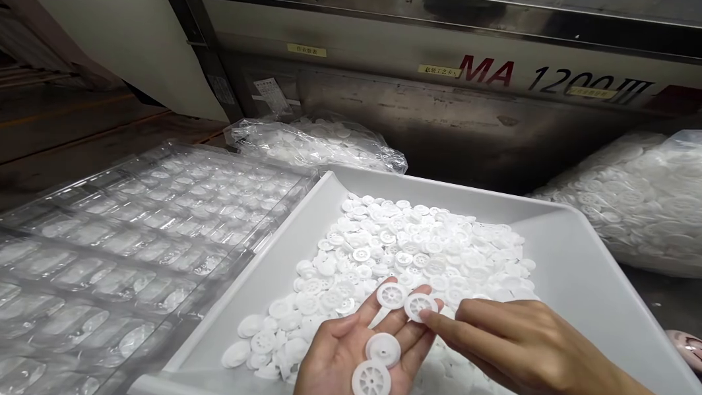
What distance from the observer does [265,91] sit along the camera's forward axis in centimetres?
48.5

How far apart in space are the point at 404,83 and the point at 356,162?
225 millimetres

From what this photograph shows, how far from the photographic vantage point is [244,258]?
30.1 cm

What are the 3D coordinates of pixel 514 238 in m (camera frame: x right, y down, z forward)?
(0.307, 0.103, 0.370)

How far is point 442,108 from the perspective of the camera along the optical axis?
0.420m

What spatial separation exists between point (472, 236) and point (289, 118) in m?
0.510

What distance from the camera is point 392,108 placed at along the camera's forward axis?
0.446 m

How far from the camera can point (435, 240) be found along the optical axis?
33.9 centimetres

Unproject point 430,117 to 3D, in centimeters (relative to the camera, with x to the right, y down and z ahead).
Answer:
(17.2, -23.1, 44.3)

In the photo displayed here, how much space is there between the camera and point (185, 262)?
0.984 feet

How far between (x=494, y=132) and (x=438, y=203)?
245 mm

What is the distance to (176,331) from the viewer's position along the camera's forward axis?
0.247 meters

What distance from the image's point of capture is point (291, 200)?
396 mm

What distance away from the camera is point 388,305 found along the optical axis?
18.6 cm

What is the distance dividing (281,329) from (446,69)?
0.579 metres

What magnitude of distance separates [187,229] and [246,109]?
15.74 inches

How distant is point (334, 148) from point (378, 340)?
36.0 cm

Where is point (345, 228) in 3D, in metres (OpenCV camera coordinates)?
(-0.008, 0.073, 0.381)
